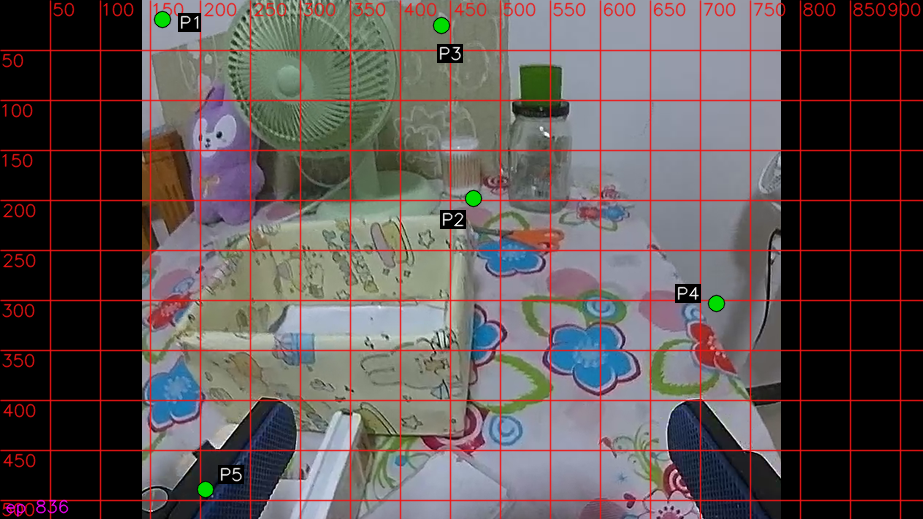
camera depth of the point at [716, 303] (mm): 841
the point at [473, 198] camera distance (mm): 629
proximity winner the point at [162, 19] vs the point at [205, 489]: point at [205, 489]
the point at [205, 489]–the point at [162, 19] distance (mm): 795
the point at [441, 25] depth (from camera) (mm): 587
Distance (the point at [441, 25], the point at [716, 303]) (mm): 756
